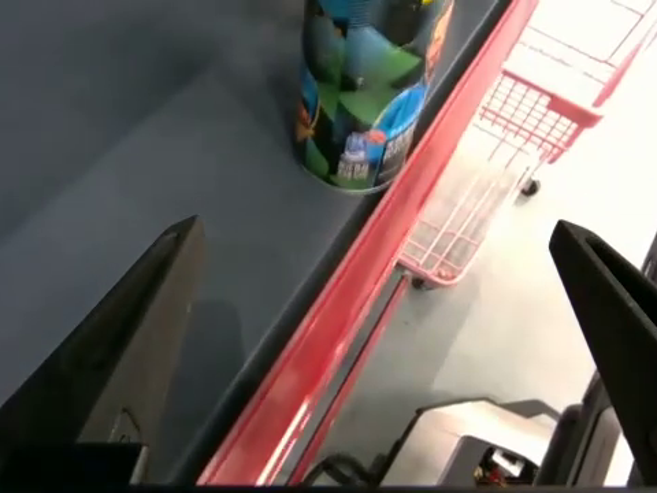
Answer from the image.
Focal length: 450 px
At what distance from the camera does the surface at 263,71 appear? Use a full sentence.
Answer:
The camera is separated from the surface at 263,71 by 29.5 centimetres.
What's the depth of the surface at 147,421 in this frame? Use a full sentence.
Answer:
The z-distance from the camera to the surface at 147,421 is 9.0 centimetres.
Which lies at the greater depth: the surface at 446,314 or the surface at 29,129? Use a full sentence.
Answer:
In terms of distance to the camera, between the surface at 446,314 and the surface at 29,129 the larger belongs to the surface at 446,314.
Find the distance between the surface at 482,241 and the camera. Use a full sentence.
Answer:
Along the camera's viewing axis, the surface at 482,241 is 130.6 centimetres out.
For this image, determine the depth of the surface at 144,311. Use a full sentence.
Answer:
The scene depth at the surface at 144,311 is 9.1 centimetres.
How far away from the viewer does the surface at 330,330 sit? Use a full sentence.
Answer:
The z-distance from the camera to the surface at 330,330 is 22.5 centimetres.
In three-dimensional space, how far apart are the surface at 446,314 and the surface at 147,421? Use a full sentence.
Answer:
In the real scene, the surface at 446,314 and the surface at 147,421 are separated by 124.6 centimetres, point to point.
